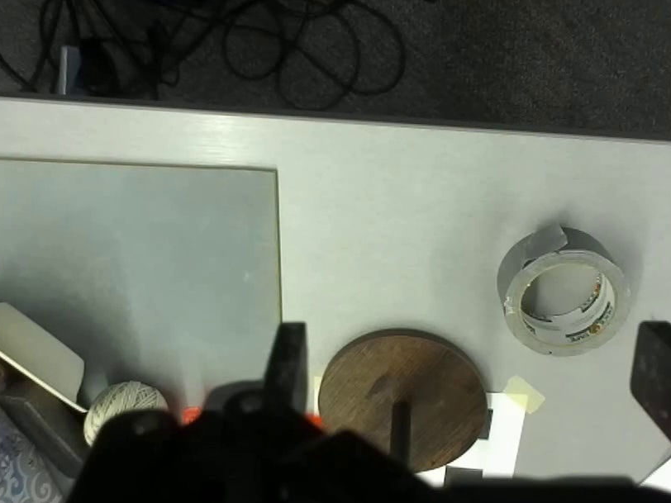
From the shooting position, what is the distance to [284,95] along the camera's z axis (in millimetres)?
1307

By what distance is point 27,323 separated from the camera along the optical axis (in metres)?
0.56

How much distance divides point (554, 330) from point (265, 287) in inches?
10.62

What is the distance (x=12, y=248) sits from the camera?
1.973 feet

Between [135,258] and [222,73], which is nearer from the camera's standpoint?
[135,258]

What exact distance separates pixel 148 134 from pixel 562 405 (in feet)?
1.55

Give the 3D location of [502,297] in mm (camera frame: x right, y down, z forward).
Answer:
(145, 40, 522)

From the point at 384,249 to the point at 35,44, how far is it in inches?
44.77

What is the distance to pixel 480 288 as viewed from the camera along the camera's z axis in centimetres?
55.9

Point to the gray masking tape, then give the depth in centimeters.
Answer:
(567, 344), 51.5 centimeters

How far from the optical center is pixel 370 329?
0.59 meters

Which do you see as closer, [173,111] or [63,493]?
[173,111]

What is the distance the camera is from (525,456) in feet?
2.06

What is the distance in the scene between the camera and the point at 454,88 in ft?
4.11

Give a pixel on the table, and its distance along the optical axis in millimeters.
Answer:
[381, 213], 543 millimeters

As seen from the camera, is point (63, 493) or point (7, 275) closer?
point (7, 275)

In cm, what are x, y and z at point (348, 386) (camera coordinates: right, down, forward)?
(1.3, 13.6, 60.4)

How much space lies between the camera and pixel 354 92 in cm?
128.4

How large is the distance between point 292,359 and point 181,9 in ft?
4.22
